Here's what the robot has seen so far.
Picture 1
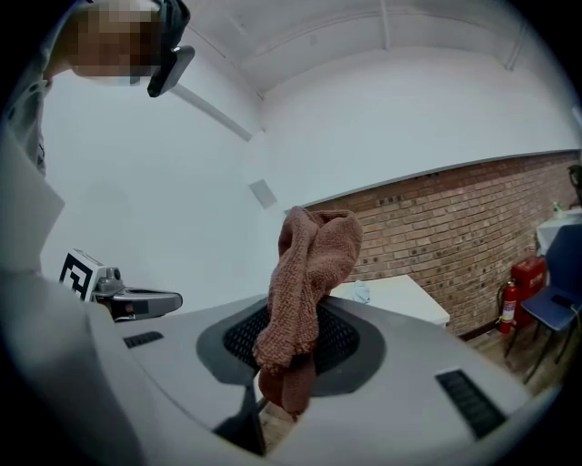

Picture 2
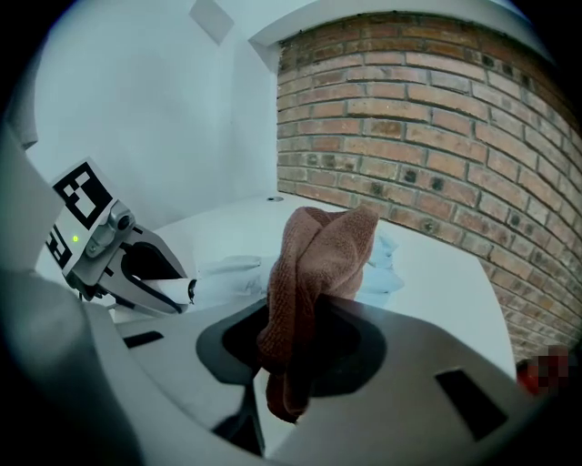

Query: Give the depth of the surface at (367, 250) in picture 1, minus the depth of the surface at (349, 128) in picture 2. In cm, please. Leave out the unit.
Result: 59.9
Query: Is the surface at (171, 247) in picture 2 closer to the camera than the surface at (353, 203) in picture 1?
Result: yes
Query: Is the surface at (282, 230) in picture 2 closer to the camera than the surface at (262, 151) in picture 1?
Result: yes
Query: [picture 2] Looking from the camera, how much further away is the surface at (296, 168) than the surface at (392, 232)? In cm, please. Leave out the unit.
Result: 19.6
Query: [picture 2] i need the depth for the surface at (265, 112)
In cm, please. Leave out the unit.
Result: 45.6
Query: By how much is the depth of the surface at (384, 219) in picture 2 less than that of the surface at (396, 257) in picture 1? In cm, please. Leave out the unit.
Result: 46.0
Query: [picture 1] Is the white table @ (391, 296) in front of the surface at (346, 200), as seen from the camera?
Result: yes
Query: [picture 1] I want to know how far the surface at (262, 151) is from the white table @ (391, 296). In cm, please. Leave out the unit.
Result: 140.4
